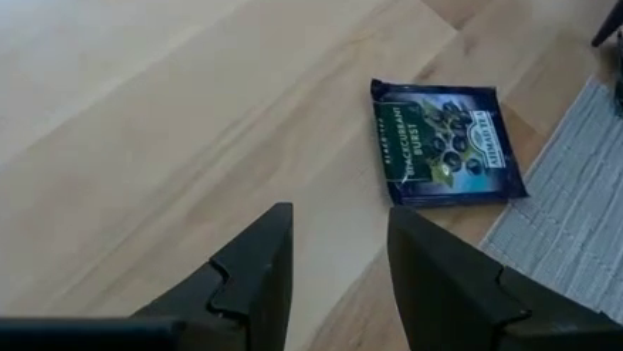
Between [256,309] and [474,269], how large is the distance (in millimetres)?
36

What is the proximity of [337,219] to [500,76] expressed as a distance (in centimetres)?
13.4

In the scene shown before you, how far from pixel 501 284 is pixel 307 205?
0.454ft

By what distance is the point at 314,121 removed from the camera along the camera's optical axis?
221 mm

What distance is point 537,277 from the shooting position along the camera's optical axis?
219mm

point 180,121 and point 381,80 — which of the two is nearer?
point 180,121

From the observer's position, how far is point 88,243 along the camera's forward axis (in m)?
0.177

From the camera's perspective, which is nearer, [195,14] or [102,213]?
[102,213]

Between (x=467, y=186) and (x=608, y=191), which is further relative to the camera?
(x=608, y=191)

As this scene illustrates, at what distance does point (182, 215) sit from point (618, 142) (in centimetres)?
24.3

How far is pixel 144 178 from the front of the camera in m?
0.192

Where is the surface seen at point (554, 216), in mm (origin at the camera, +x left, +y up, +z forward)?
(-122, -21, 233)

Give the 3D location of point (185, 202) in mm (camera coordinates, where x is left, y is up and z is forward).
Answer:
(53, -11, 192)

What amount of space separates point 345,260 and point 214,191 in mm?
63

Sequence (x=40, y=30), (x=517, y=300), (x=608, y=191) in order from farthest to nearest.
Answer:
(x=608, y=191), (x=40, y=30), (x=517, y=300)

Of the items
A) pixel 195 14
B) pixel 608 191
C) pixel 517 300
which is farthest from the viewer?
pixel 608 191

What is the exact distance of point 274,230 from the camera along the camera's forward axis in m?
0.089

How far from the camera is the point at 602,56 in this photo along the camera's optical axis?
0.286 metres

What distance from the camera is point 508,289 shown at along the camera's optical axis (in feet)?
0.223

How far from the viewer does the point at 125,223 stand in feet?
0.601

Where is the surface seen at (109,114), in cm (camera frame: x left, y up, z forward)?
(8.8, 2.7, 19.7)

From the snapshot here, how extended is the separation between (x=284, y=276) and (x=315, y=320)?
0.110 metres

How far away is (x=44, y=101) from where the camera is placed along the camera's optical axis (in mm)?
192
